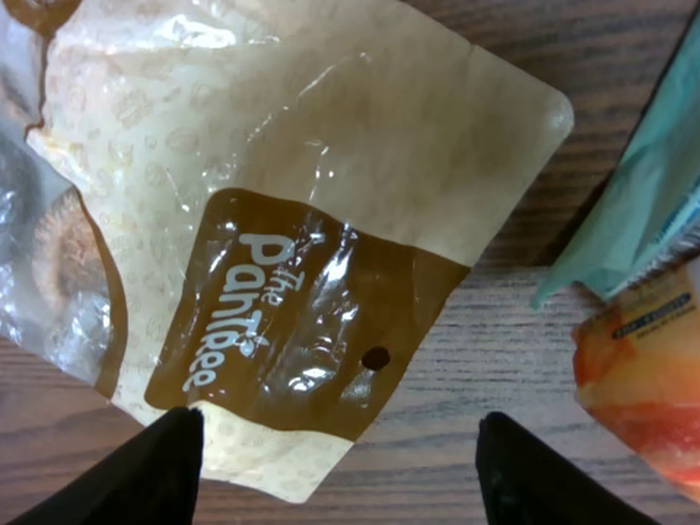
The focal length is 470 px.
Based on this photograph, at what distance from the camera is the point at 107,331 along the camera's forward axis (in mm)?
124

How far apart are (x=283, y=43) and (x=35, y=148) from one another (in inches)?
2.47

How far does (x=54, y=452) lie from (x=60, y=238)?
0.399 feet

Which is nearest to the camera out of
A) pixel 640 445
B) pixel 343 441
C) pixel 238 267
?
pixel 640 445

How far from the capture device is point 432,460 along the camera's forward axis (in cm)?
14.7

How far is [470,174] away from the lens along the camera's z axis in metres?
0.110

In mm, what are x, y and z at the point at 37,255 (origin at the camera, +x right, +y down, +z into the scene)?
(-82, -2, 123)

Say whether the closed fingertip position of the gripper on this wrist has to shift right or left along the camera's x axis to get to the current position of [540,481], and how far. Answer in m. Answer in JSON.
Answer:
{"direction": "right", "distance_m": 0.028}

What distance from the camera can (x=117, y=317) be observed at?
0.121 metres

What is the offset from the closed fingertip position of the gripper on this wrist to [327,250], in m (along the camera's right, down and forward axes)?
(-0.004, -0.037, 0.019)

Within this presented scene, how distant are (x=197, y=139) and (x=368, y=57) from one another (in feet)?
0.134

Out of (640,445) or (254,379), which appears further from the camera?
(254,379)

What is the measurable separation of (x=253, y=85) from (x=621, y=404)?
93 mm

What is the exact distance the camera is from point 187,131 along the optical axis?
0.100 m

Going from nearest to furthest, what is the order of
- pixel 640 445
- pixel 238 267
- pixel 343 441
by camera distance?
pixel 640 445 < pixel 238 267 < pixel 343 441

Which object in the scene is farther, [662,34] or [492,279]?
[492,279]

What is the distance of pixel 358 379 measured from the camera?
13.2 centimetres

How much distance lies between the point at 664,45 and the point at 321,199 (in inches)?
2.97

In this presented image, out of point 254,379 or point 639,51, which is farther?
point 254,379

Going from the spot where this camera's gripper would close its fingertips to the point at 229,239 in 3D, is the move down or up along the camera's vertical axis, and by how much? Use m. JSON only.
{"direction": "up", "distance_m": 0.040}

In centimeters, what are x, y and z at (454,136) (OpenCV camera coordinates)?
(2.4, -2.9, 10.7)

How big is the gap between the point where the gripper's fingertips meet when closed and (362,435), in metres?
0.058

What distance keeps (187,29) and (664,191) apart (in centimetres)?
9.6

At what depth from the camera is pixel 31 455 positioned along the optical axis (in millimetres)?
196

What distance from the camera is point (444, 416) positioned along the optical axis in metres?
0.139

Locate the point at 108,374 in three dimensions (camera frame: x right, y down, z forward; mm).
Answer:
(-66, 31, 128)

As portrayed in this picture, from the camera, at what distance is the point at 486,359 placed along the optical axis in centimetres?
12.8
